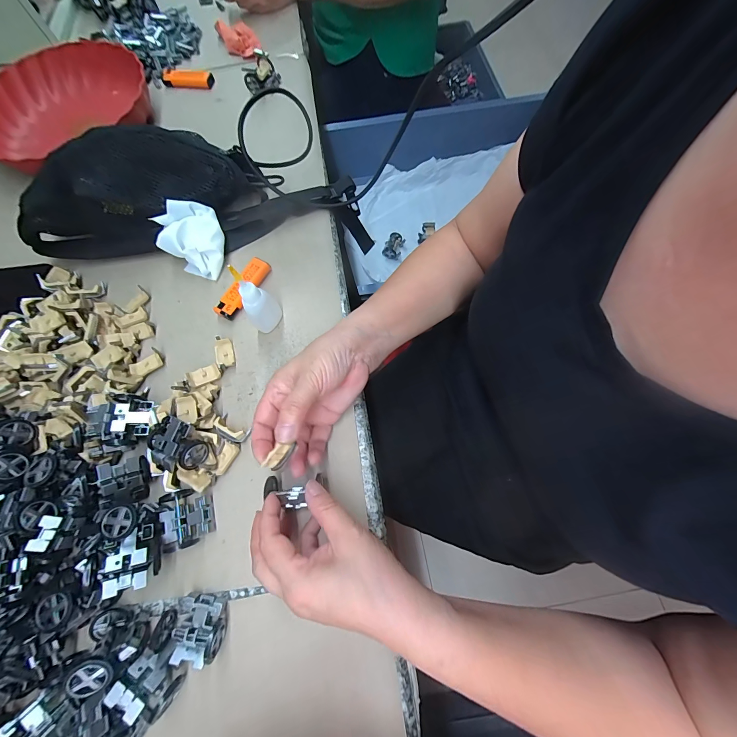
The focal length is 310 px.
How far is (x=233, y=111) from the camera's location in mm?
515

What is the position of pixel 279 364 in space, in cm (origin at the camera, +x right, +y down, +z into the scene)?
(-9.6, -0.5, 33.8)

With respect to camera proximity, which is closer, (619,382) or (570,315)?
(619,382)

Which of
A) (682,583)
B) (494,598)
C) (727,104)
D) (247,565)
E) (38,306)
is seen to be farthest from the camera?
(494,598)

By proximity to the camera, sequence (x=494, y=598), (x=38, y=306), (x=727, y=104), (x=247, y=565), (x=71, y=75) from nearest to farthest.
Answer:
(x=727, y=104), (x=247, y=565), (x=38, y=306), (x=71, y=75), (x=494, y=598)

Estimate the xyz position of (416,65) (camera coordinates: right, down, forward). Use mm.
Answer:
(106, -676, 698)

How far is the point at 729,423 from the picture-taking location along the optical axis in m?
0.131

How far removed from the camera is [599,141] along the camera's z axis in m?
0.166

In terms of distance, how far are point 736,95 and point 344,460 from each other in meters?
0.312

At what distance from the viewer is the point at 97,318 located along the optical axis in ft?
1.143

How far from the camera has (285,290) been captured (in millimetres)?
371

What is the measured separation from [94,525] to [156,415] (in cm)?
10.4

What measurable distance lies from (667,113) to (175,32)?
30.89 inches

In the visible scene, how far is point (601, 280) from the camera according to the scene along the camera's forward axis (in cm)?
16.8

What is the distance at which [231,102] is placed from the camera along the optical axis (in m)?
0.504

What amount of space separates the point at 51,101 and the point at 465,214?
713 mm

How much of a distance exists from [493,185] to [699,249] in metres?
0.199

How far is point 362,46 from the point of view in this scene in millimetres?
652

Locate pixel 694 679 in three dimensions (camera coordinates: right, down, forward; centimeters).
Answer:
(19.5, 18.6, 18.7)

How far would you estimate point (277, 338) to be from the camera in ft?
1.140

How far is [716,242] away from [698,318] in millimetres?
31

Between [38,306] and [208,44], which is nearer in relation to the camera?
[38,306]

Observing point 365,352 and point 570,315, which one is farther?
point 365,352
